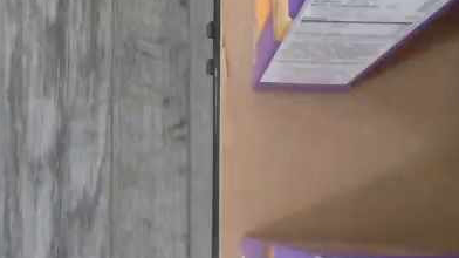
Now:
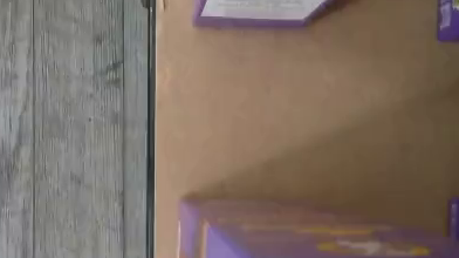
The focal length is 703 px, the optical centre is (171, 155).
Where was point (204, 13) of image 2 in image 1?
[262, 80]
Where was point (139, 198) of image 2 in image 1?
[203, 240]
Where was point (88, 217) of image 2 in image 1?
[157, 257]
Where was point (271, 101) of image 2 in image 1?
[320, 153]
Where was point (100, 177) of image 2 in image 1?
[168, 221]
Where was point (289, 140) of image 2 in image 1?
[337, 187]
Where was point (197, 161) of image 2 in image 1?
[256, 205]
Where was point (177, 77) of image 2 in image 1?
[238, 134]
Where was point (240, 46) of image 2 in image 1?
[292, 107]
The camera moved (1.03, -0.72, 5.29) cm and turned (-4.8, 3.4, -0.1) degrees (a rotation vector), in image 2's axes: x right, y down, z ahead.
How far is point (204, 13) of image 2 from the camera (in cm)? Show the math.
In image 1: (262, 80)
Lens distortion: small
Without the rotation = (262, 80) rotated by (4.8, -3.4, 0.1) degrees = (221, 20)
Parallax in x = 221 − 204 = 17 px
Pixels from centre = 221 − 171 = 50 px
Depth = (focal length × move right − pixels from centre × move ahead) / parallax = (703 × 1.03 − 50 × 5.29) / 17 = (724.09 − 264.5) / 17 = 459.59 / 17 = 27.0 cm
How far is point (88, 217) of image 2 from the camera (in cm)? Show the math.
In image 1: (157, 257)
Lens distortion: small
Without the rotation = (157, 257) rotated by (4.8, -3.4, 0.1) degrees = (115, 198)
Parallax in x = 115 − 88 = 27 px
Pixels from centre = 115 − 171 = -56 px
Depth = (focal length × move right − pixels from centre × move ahead) / parallax = (703 × 1.03 − (-56) × 5.29) / 27 = (724.09 − (-296.24)) / 27 = 1020.33 / 27 = 37.8 cm
